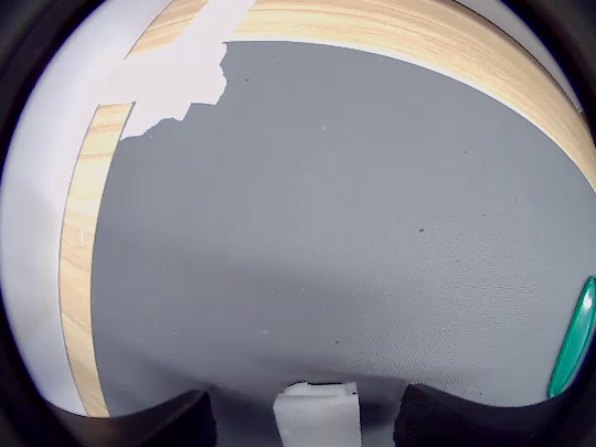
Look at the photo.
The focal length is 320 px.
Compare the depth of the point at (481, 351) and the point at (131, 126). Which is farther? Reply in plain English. The point at (131, 126) is farther.
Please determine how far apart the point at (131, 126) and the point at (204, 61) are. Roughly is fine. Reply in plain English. My estimate is 39 millimeters.
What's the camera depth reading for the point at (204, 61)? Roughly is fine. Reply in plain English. About 100 millimeters from the camera.
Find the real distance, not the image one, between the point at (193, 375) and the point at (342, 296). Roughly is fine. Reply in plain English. Best guess: 55 millimeters.
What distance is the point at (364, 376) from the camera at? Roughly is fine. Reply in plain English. Approximately 81 millimeters.
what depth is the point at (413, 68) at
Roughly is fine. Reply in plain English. 93 millimeters from the camera.
